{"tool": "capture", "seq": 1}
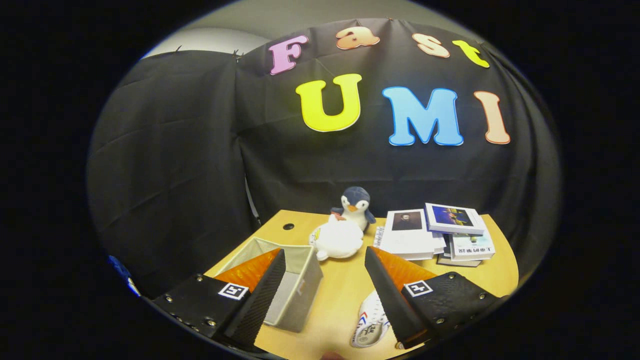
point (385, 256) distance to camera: 12.2 cm.
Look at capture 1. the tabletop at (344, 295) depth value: 36.7 cm.
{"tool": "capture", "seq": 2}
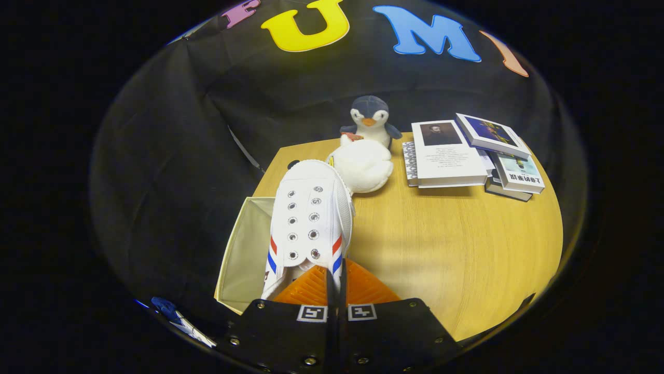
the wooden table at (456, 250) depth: 28.6 cm.
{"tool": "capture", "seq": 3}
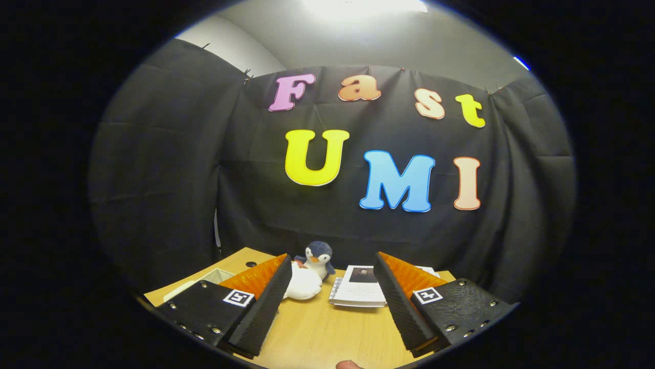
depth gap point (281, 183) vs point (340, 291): 41.6 cm.
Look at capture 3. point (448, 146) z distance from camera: 70.6 cm.
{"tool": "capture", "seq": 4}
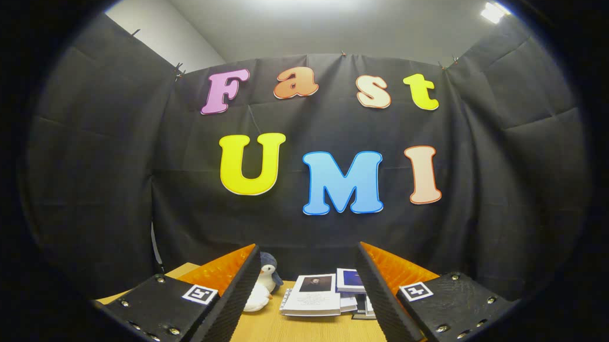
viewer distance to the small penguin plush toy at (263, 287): 54.3 cm.
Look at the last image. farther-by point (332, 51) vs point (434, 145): 100.1 cm.
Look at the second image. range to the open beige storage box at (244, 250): 29.9 cm.
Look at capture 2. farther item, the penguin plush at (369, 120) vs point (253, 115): Point (253, 115).
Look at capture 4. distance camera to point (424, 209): 76.7 cm.
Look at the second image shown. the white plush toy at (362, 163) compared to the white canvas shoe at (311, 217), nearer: The white canvas shoe.
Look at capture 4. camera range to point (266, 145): 91.0 cm.
